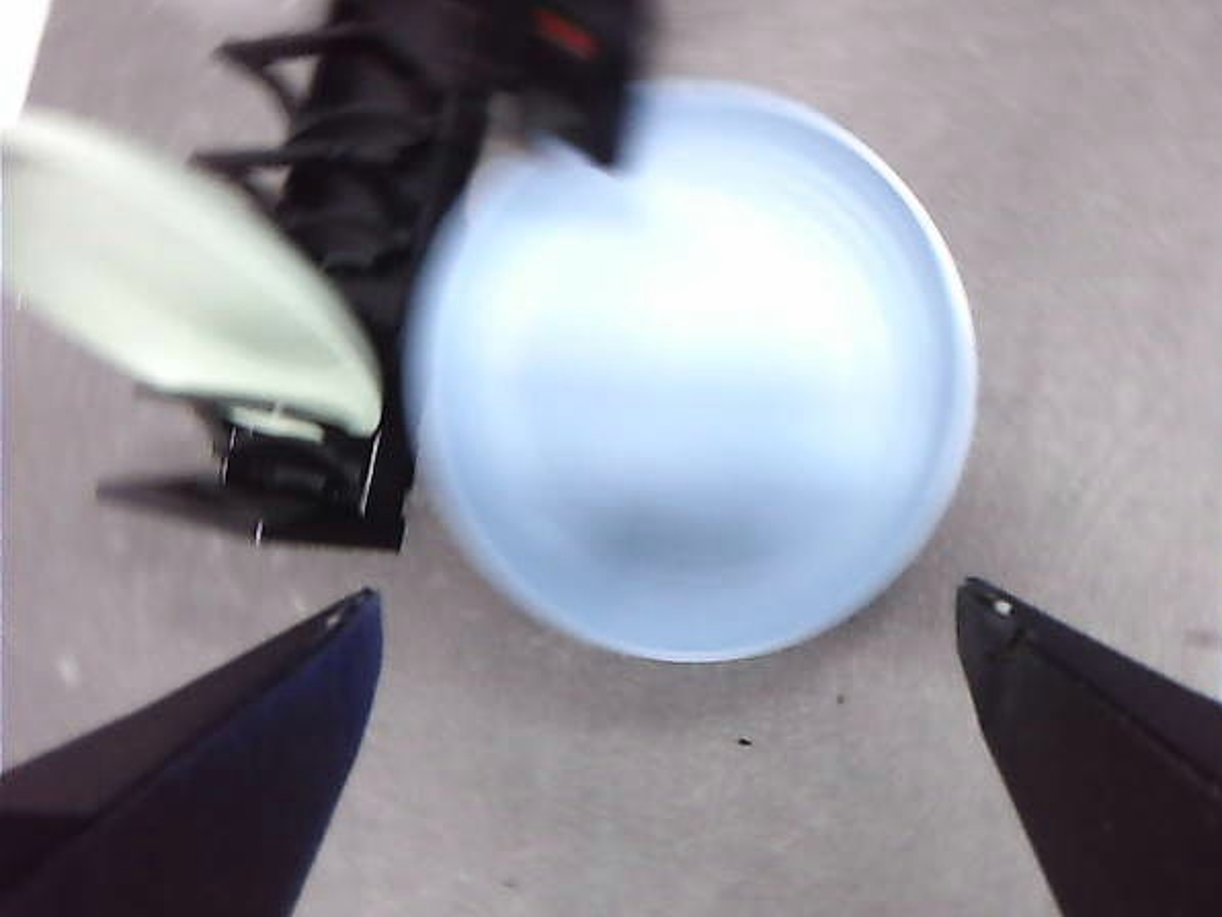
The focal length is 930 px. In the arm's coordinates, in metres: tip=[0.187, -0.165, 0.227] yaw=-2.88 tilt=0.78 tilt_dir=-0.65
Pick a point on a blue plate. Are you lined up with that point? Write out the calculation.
Blue plate: pixel (685, 374)
Going straight down, the gripper lands at: (1007, 632)
Gap right in the image ≈ -0.115 m
Gap up in the image ≈ 0.104 m
Image right, in the arm's axes = (cos(yaw), sin(yaw)) = (cos(-2.88), sin(-2.88)) = (-0.966, -0.259)
Image up, in the arm's axes = (-sin(yaw), cos(yaw)) = (0.259, -0.966)
Move = gap right · image right + gap up · image up = -0.115 · (-0.966, -0.259) + 0.104 · (0.259, -0.966) = (0.138, -0.071) m
Target = tip + move = (0.187, -0.165) + (0.138, -0.071) = (0.325, -0.236) m
Distance to move = √(0.138² + (-0.071)²) = 0.155 m
Lined up (within 0.02 m)? 0.155 ≥ 0.02, so no
